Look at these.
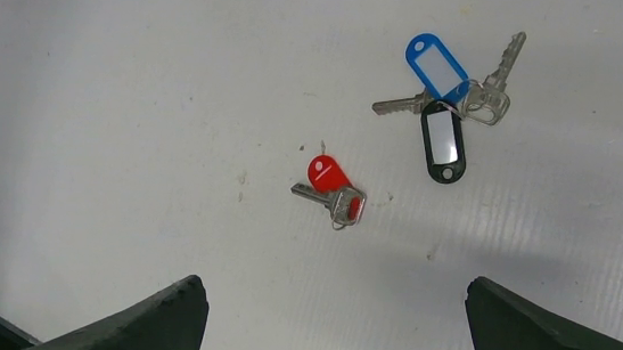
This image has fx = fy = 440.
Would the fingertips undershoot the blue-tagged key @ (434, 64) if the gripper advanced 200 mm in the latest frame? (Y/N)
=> N
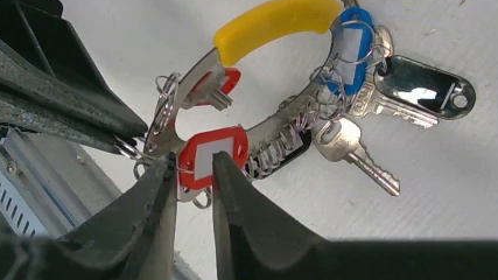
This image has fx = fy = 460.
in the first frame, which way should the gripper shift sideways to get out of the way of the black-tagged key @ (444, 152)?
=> left
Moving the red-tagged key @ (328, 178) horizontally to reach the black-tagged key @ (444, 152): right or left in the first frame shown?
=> right
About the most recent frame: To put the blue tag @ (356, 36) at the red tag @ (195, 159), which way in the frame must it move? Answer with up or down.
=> down
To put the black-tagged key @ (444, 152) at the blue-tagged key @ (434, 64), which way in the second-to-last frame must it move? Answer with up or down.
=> up
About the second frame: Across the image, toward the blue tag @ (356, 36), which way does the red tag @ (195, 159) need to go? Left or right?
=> right
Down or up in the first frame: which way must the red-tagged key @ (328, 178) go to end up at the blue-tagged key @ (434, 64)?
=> up
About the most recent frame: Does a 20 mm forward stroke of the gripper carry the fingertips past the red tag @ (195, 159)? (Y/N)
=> Y
